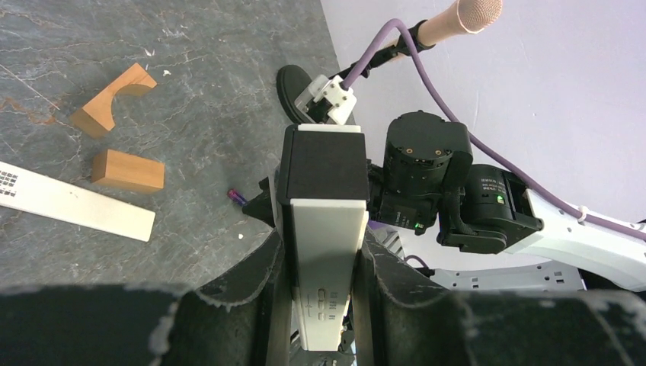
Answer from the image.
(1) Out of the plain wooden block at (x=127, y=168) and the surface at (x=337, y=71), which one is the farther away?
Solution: the surface at (x=337, y=71)
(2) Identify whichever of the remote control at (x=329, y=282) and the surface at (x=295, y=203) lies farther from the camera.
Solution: the remote control at (x=329, y=282)
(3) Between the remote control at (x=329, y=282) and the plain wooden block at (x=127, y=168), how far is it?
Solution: 24 centimetres
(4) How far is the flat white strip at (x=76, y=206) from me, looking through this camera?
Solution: 25 centimetres
